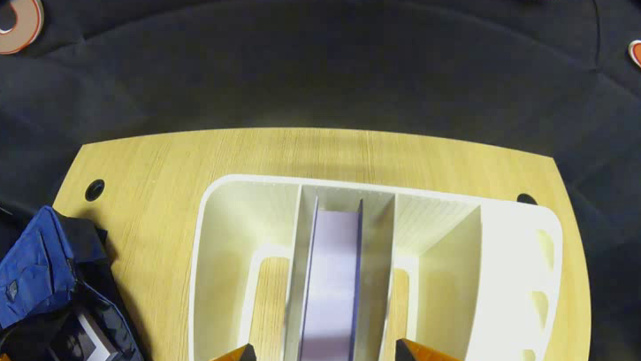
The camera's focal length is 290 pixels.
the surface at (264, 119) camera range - 46.4 cm
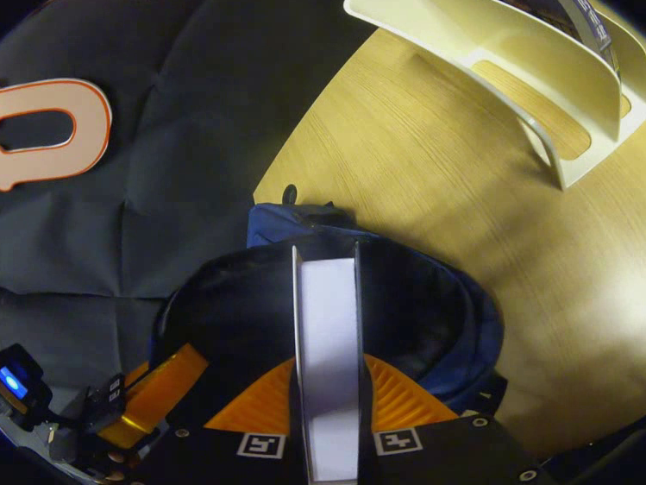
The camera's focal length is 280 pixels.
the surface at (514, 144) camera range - 23.2 cm
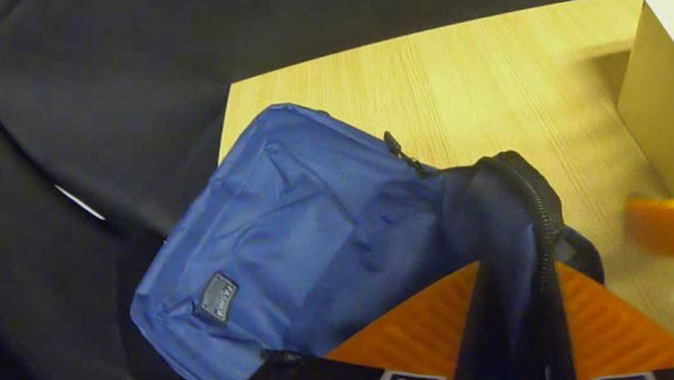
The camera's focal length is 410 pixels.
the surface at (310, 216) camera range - 32.9 cm
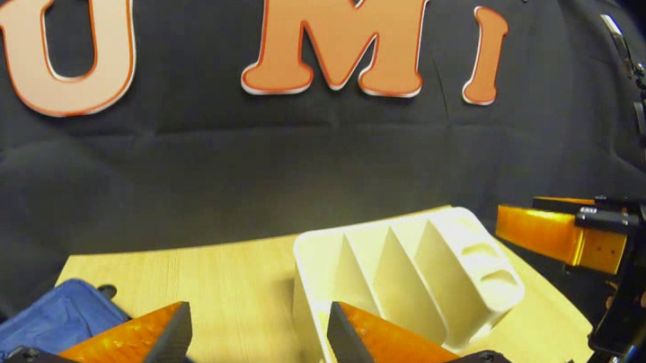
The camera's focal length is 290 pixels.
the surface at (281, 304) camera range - 47.5 cm
